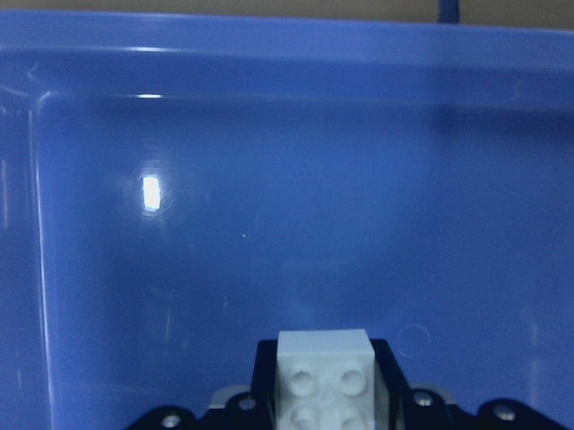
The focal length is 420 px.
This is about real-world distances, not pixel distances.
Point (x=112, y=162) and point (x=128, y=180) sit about 1.0 centimetres from each other.
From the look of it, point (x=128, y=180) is 18.3 centimetres from the camera.
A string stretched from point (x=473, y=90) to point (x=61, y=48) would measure 15.7 centimetres.
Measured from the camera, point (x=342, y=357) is 13.6 centimetres away.
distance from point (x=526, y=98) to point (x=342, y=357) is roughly 12.9 centimetres
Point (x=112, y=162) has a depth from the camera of 18.2 centimetres.
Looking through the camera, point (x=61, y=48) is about 14.6 centimetres away.
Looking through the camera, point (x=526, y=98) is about 17.1 centimetres away.
